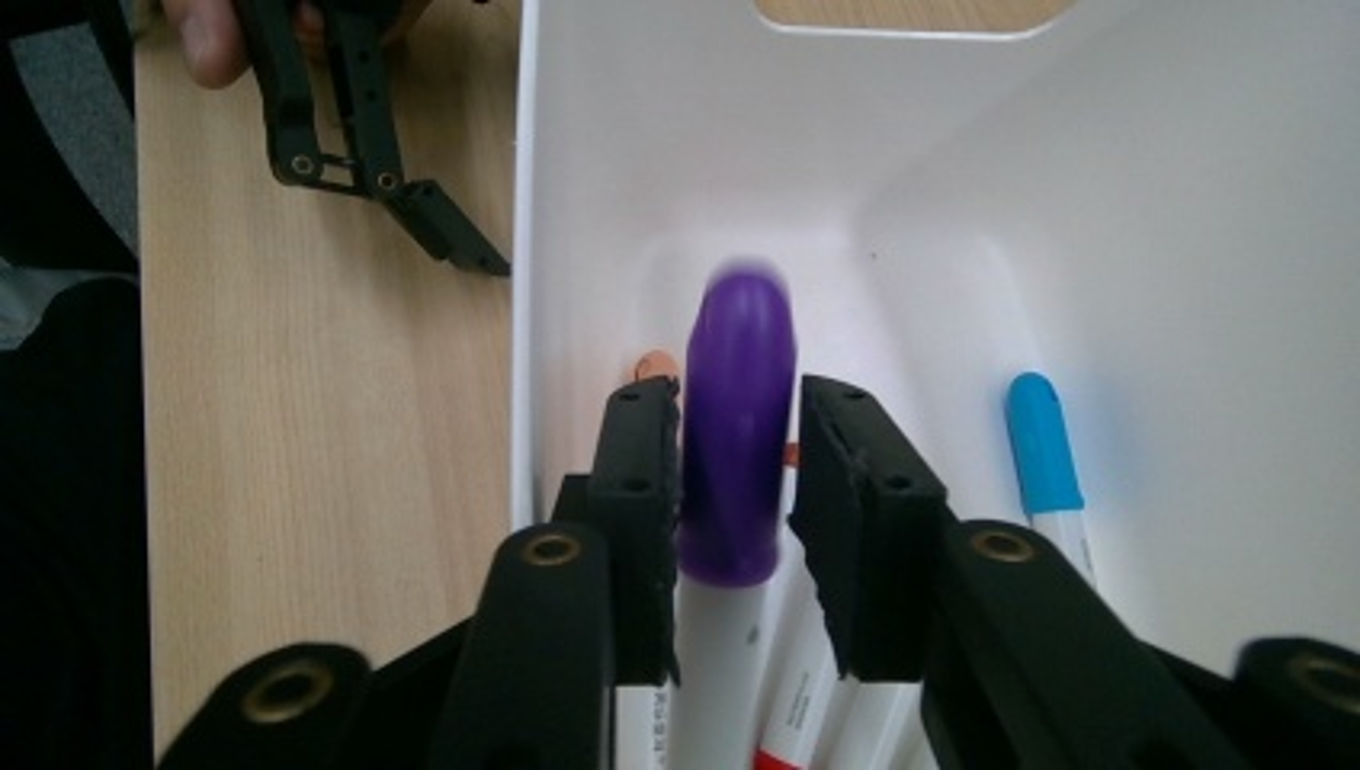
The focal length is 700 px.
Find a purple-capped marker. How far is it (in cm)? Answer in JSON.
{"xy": [742, 348], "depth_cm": 9.8}
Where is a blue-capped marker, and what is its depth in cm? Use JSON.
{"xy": [1050, 492], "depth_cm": 21.9}
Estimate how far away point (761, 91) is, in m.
0.193
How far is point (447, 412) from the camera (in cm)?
22.5
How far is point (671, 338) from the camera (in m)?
0.234
